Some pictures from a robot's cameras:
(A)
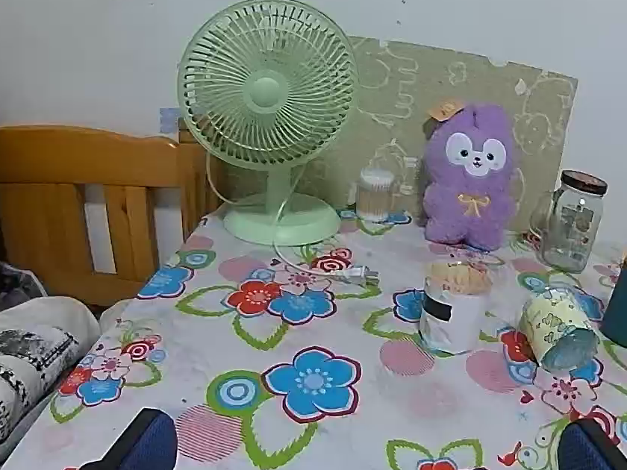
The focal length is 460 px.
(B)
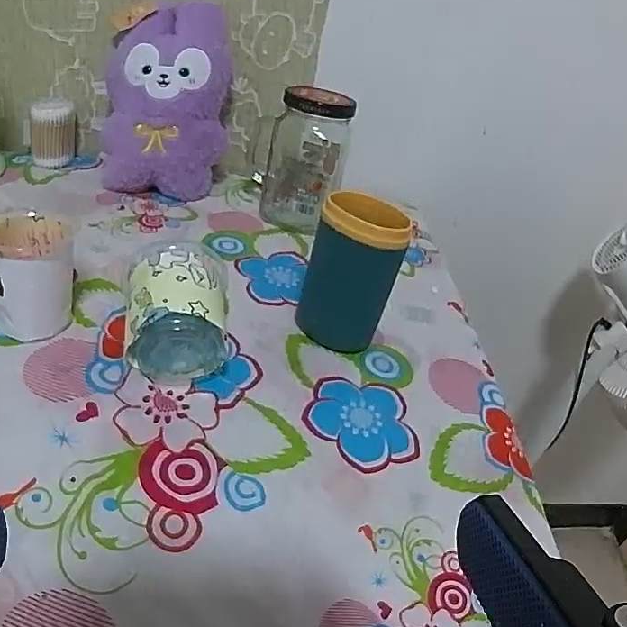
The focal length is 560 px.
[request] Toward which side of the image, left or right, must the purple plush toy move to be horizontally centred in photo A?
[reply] Left
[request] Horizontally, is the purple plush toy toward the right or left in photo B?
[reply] Left
